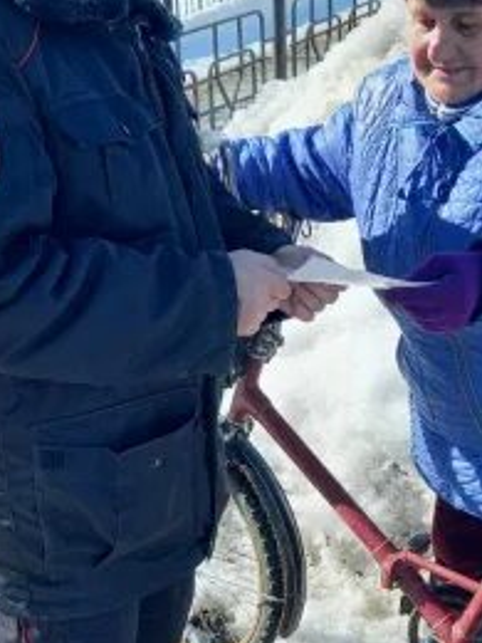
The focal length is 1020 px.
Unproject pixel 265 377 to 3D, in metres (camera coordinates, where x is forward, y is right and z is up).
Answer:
(3.90, 0.10, -0.21)

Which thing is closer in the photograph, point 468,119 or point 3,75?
point 3,75

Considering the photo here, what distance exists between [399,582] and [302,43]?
25.6 ft

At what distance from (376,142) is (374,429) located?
1.60 m

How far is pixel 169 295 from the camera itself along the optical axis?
60.2 inches

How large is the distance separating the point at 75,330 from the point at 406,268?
2.46 feet

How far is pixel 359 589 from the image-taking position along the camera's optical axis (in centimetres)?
304

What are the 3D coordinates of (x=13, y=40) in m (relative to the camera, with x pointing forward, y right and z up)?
(1.47, -0.32, 0.40)

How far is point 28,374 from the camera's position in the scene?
59.7 inches

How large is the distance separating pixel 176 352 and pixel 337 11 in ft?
34.2

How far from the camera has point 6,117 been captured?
1.44 metres

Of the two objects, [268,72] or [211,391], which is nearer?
[211,391]

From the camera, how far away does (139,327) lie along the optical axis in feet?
4.96

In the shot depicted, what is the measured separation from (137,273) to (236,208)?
25.9 inches

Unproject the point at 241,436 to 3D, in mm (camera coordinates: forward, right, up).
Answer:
(2532, 1, -286)

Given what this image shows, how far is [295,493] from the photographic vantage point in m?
3.42

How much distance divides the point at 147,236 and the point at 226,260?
130 mm

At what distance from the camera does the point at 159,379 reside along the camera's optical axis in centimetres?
165

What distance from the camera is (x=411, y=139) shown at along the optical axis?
194 centimetres

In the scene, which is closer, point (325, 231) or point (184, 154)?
point (184, 154)

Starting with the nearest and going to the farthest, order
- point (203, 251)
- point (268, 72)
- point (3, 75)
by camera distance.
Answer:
point (3, 75), point (203, 251), point (268, 72)

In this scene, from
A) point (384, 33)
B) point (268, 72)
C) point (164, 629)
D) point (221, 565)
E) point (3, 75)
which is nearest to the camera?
point (3, 75)

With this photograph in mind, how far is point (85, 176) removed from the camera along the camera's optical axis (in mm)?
1544
